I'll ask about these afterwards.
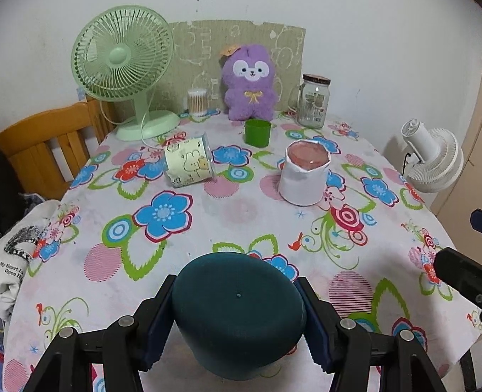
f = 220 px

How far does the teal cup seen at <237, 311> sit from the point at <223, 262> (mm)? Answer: 27 mm
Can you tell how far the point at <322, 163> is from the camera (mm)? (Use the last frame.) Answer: 260 mm
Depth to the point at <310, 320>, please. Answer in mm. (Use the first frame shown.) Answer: 79 mm
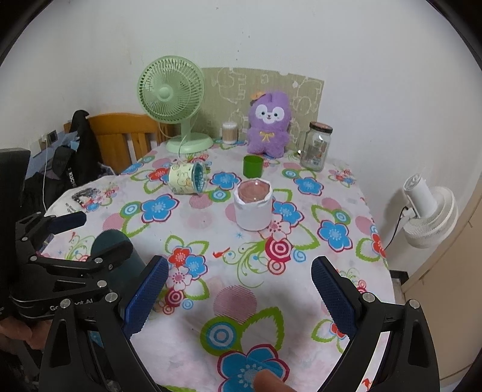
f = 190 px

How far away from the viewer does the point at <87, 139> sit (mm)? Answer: 694 mm
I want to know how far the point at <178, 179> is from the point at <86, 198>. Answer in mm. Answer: 435 mm
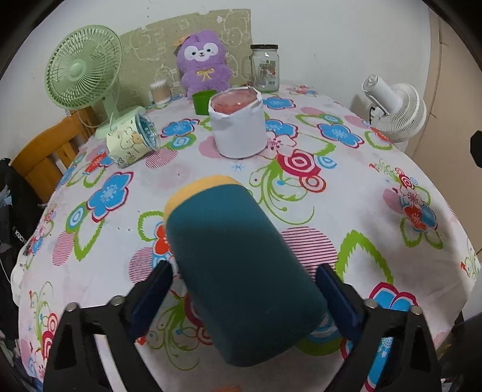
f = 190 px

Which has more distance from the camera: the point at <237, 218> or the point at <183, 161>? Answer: the point at <183, 161>
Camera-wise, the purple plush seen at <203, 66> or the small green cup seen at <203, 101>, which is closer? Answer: the small green cup
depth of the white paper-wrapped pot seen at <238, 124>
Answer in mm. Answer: 182 mm
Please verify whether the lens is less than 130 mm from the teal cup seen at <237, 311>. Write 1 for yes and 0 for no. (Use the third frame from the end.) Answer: 1
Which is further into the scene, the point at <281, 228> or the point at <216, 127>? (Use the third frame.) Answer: the point at <216, 127>
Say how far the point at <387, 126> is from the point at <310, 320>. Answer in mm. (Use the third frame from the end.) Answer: 912 mm
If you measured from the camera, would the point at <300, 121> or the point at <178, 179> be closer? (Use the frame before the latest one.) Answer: the point at <178, 179>
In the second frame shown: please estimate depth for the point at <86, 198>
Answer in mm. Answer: 492 mm
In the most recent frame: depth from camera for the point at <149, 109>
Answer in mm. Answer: 437 mm
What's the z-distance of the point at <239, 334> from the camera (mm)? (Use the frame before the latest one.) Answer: 194 mm
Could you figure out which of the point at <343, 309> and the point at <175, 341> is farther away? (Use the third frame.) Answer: the point at <175, 341>
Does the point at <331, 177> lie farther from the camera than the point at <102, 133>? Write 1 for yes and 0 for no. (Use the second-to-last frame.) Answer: 0
